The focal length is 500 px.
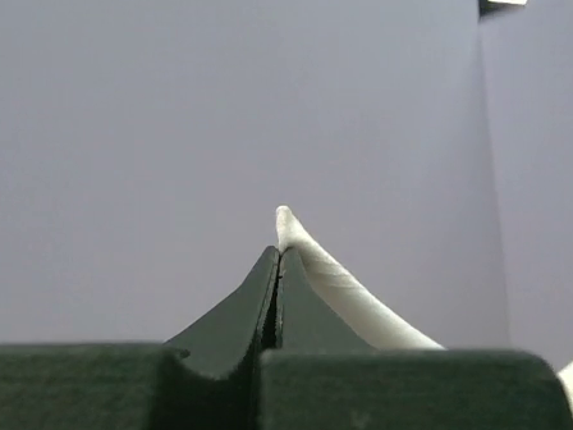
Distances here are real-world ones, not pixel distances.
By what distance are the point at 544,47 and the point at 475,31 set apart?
0.149m

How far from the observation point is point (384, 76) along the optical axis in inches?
35.19

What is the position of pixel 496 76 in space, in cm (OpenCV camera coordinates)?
(42.7, -28.1, 99.0)

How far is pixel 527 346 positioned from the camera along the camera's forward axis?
1.036 metres

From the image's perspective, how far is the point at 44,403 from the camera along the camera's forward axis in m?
0.032

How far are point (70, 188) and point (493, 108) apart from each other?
810 millimetres

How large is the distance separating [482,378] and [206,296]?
741 millimetres

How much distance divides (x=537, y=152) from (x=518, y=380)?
1.034 meters

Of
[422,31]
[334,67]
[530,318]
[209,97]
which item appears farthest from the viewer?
[530,318]

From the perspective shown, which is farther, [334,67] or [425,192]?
[425,192]

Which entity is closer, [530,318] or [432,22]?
[432,22]

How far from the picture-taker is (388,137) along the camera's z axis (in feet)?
2.963

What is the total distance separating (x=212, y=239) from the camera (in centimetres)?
75.4

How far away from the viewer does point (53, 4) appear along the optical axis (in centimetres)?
64.2

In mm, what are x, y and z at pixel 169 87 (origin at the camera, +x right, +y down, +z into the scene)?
(-168, -183, 717)

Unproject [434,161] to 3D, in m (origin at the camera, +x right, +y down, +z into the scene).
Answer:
(0.286, -0.103, 0.957)

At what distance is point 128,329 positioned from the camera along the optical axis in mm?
702

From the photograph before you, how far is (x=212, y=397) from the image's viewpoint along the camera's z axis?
0.045 m

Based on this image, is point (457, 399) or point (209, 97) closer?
point (457, 399)

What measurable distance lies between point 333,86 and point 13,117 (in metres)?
0.484

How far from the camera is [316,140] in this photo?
833 mm

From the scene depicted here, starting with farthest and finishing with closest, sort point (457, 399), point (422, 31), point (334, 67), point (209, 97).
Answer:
point (422, 31) → point (334, 67) → point (209, 97) → point (457, 399)

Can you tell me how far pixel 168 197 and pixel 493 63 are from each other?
2.318 ft
